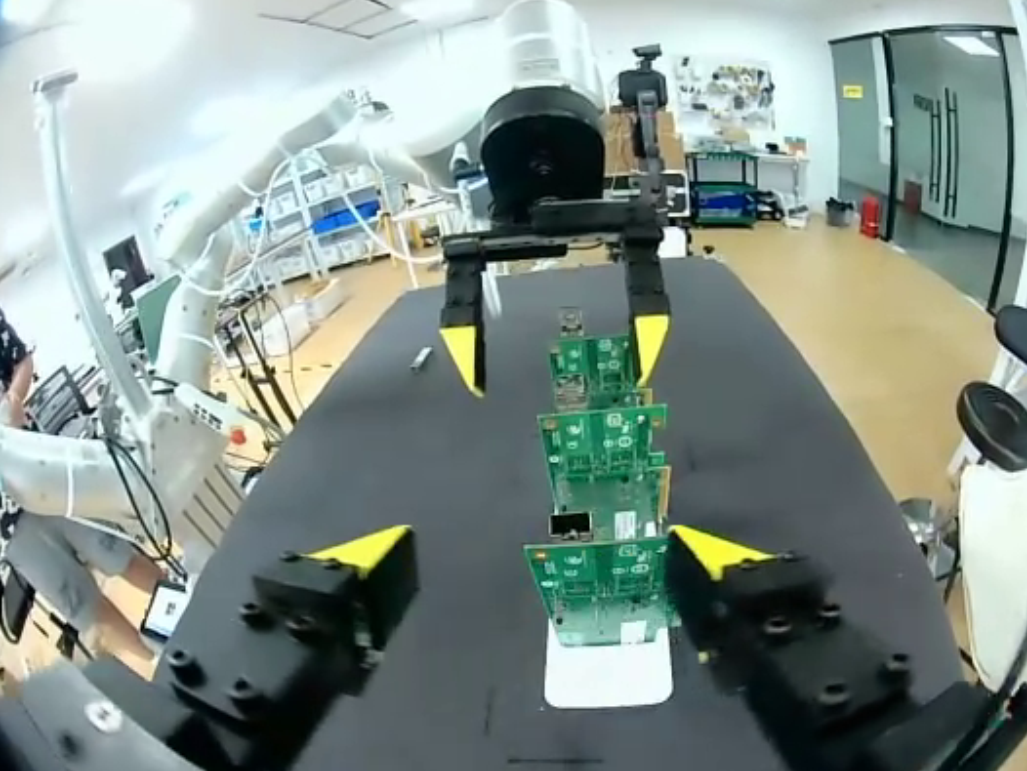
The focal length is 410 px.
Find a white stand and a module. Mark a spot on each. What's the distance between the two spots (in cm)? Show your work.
White stand: at (623, 674), depth ≈ 21.0 cm
Module: at (602, 565), depth ≈ 15.3 cm
Offset across the image ≈ 11.1 cm
Depth offset = 21.0 - 15.3 = 5.7 cm
Distance = √(offset across the image² + depth offset²) = √(11.1² + 5.7²) = 12.5 cm
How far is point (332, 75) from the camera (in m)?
3.062
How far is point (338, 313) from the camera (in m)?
3.143
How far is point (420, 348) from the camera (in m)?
0.612
